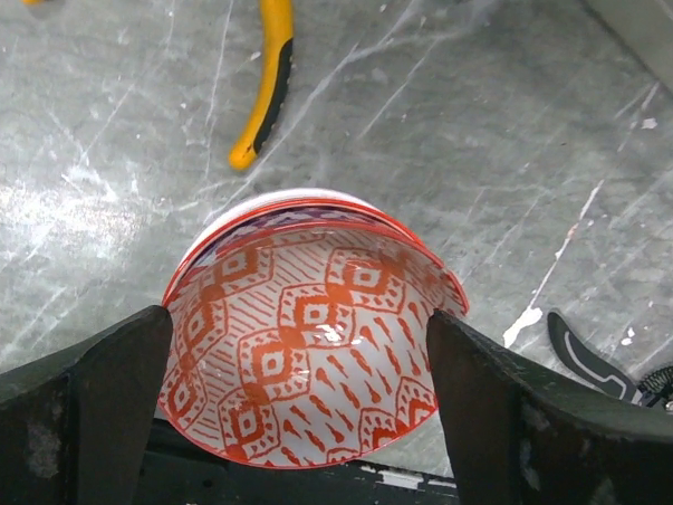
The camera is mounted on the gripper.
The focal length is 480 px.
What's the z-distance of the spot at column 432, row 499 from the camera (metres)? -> Maybe 0.34 m.
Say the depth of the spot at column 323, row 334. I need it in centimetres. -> Depth: 20 cm.
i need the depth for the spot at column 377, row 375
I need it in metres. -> I'd estimate 0.20 m.
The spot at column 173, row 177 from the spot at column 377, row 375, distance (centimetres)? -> About 13 cm, straight-line.
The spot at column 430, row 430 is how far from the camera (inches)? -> Somewhere near 12 in.
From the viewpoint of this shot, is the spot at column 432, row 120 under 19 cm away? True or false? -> false
